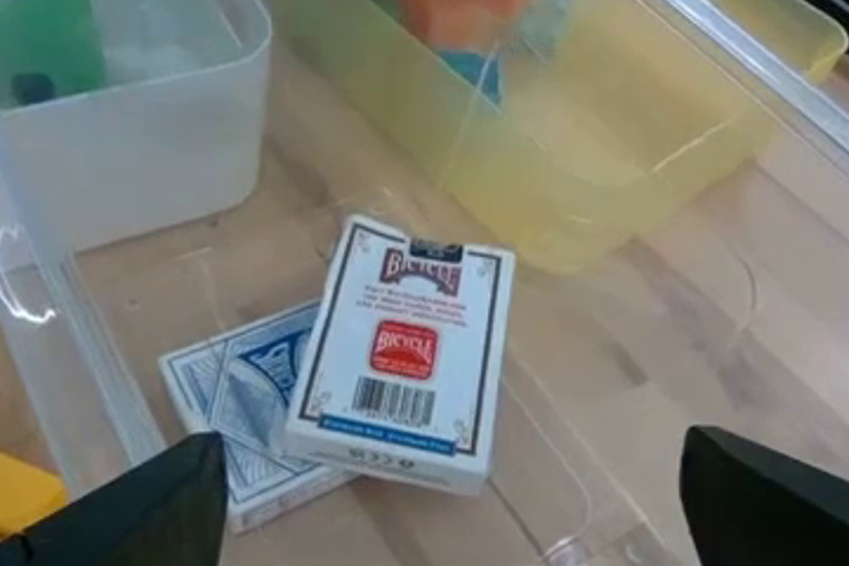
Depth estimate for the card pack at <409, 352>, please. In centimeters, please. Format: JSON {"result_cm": 26}
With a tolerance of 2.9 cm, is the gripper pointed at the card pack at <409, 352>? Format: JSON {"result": false}
